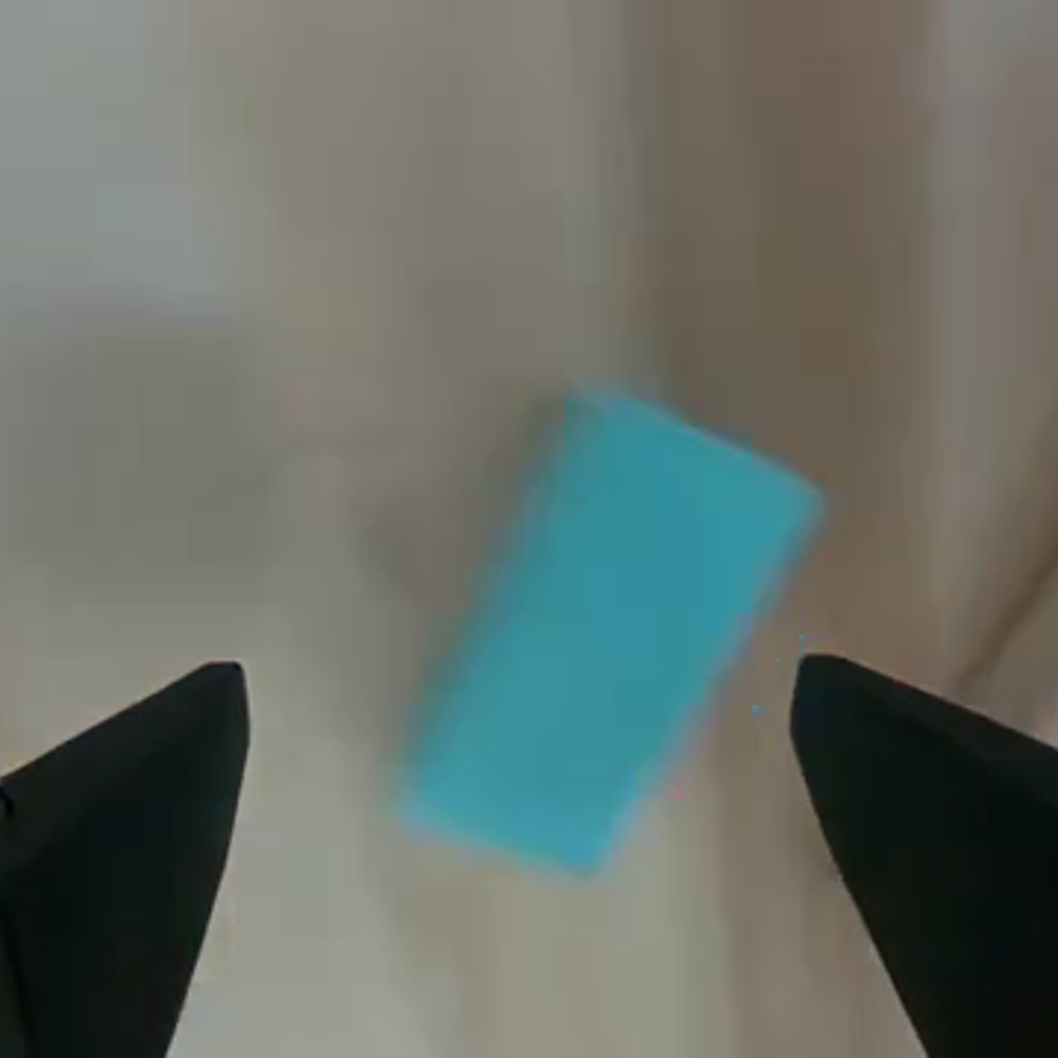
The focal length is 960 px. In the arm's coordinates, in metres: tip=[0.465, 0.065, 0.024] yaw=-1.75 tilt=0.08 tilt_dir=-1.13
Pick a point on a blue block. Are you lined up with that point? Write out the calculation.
Blue block: pixel (601, 636)
Where the gripper would land: (504, 651)
Gap right in the image ~ 0.013 m
Gap up in the image ~ 0.002 m
Image right, in the arm's axes = (cos(yaw), sin(yaw)) = (cos(-1.75), sin(-1.75)) = (-0.178, -0.984)
Image up, in the arm's axes = (-sin(yaw), cos(yaw)) = (0.984, -0.178)
Move = gap right * image right + gap up * image up = 0.013 * (-0.178, -0.984) + 0.002 * (0.984, -0.178) = (0.000, -0.013) m
Target = tip + move = (0.465, 0.065) + (0.000, -0.013) = (0.465, 0.052) m
Length of the move = sqrt(0.000**2 + (-0.013)**2) = 0.013 m
Lined up (within 0.02 m)? 0.013 < 0.02, so yes
